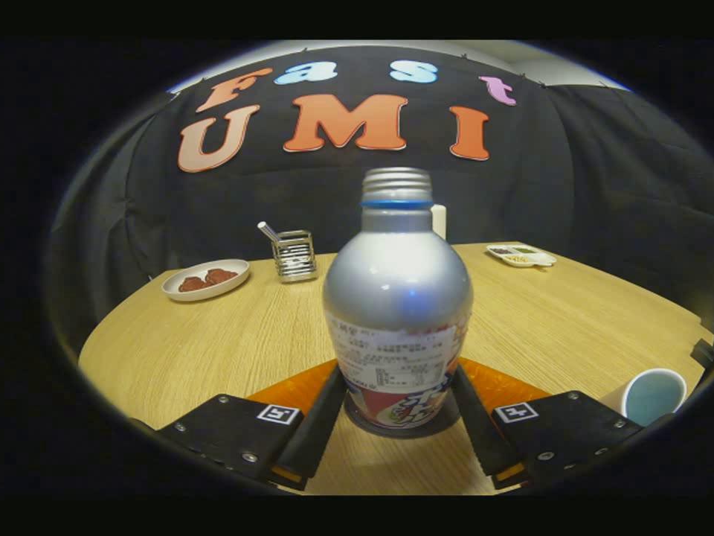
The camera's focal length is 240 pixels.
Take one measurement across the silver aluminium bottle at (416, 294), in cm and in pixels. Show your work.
True size ≈ 5.8 cm
Endpoints: (326, 312), (470, 285)
Size in the image = √((470 − 326)² + (312 − 285)²) = 147 px
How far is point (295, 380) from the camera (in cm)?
10.9
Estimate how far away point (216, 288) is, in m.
0.31
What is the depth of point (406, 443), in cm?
11.7
